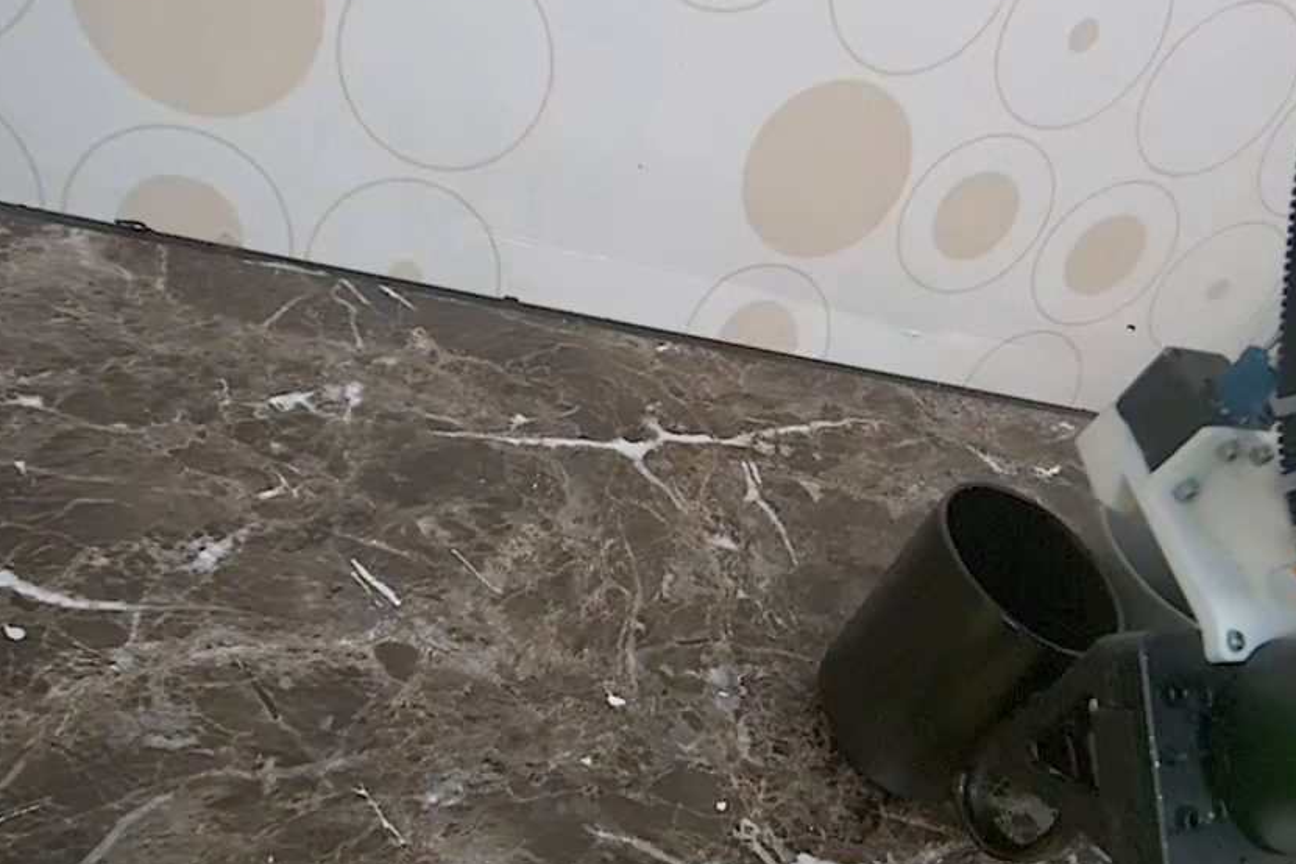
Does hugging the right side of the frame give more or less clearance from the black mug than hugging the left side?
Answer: less
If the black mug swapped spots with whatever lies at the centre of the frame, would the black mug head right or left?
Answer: left
